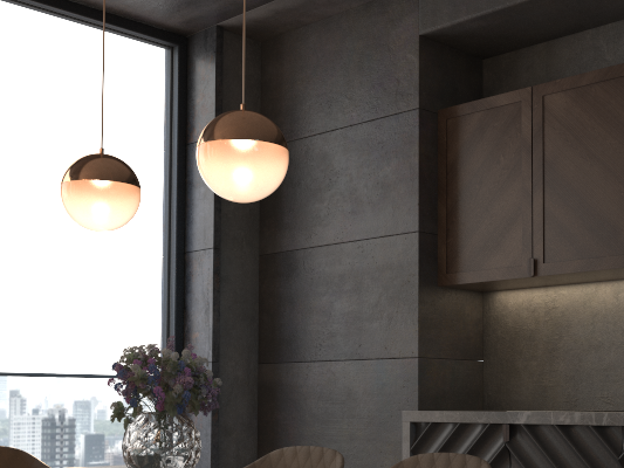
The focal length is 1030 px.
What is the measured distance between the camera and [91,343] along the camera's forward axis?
211 inches

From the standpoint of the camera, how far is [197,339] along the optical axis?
5.58 metres

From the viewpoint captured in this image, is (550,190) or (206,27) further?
(206,27)

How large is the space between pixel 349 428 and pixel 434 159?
1396 mm

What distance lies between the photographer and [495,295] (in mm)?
5136

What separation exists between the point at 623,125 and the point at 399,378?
1564mm

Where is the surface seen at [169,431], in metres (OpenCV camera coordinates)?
(-0.39, 0.53, 2.81)

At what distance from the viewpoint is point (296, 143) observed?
567cm

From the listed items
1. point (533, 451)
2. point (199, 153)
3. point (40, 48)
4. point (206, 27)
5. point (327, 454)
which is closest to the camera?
point (199, 153)

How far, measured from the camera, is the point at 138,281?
558 centimetres

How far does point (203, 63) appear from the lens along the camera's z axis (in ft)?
19.1

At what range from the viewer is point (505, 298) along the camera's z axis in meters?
5.09

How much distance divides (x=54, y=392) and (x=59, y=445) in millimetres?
261

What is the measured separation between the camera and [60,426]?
5178 millimetres

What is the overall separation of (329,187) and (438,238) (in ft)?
2.36

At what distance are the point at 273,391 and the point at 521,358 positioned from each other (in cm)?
140

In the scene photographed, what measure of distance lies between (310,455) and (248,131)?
1.40m

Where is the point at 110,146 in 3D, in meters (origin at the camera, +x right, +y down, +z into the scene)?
(-1.04, -0.44, 5.58)

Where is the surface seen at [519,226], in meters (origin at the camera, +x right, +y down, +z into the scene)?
(0.94, -0.04, 4.65)

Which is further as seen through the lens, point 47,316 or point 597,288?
point 47,316

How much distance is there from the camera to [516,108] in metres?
4.75

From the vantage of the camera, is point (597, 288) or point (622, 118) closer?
point (622, 118)

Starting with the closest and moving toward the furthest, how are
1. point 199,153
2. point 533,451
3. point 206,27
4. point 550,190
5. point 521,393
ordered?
point 199,153
point 533,451
point 550,190
point 521,393
point 206,27
